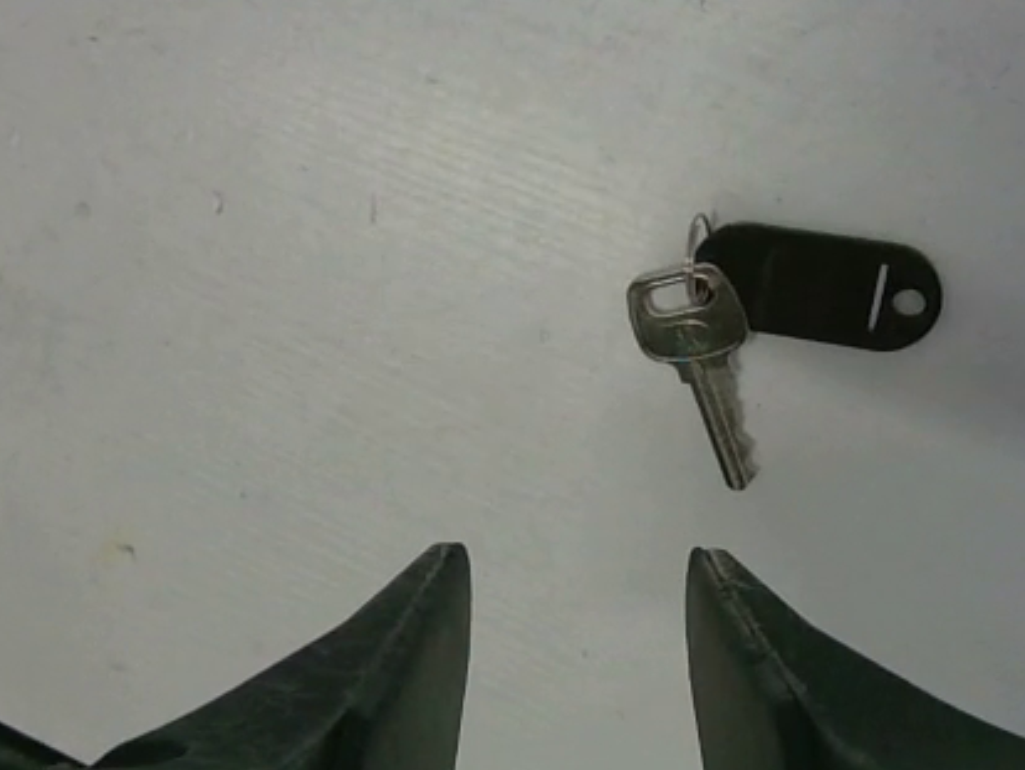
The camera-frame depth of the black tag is 18.9 centimeters.
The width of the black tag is 2.0 centimeters.
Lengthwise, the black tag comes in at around 4.2 centimeters.
